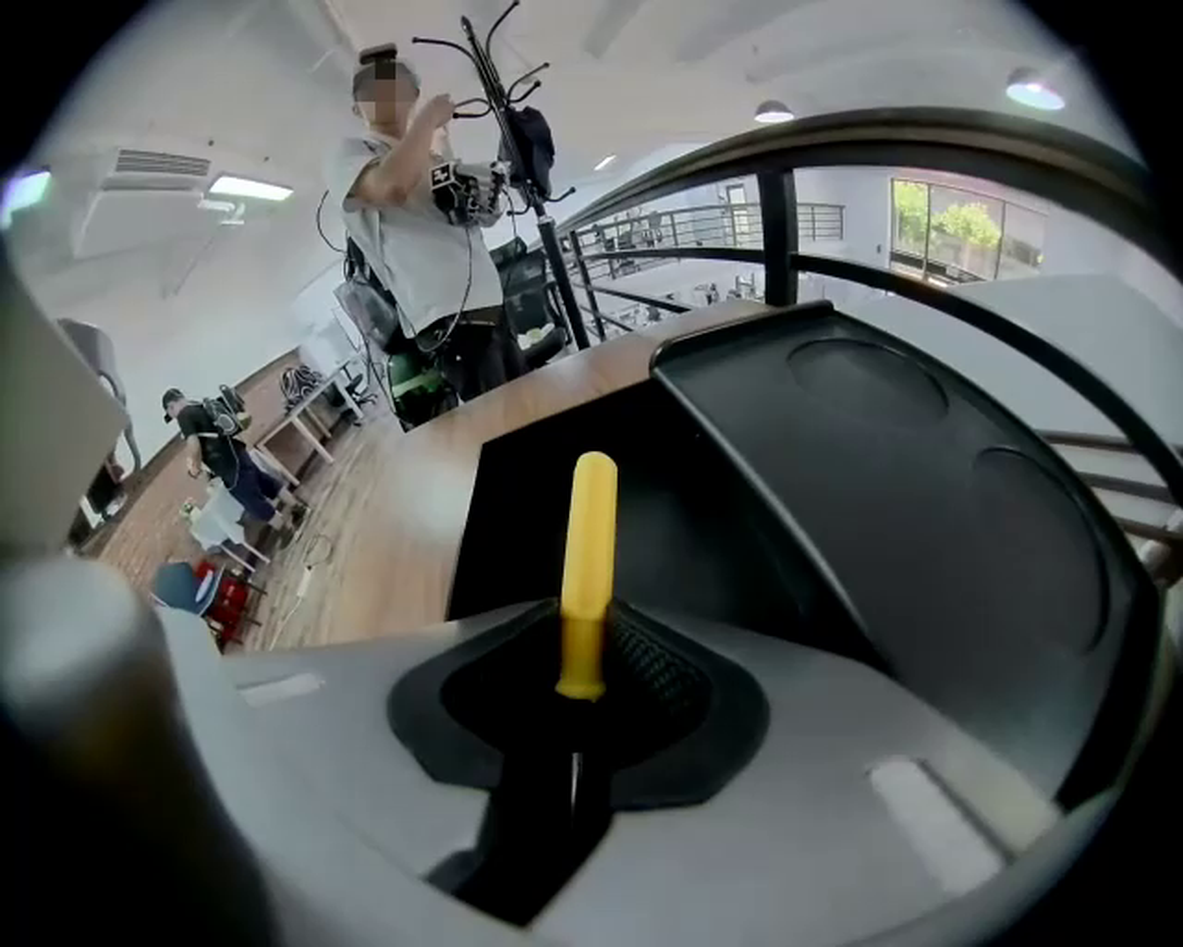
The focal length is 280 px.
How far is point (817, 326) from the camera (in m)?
0.136
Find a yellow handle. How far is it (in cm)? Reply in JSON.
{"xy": [588, 557], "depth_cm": 10.1}
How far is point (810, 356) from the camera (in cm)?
12.0
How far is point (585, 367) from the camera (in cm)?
34.6
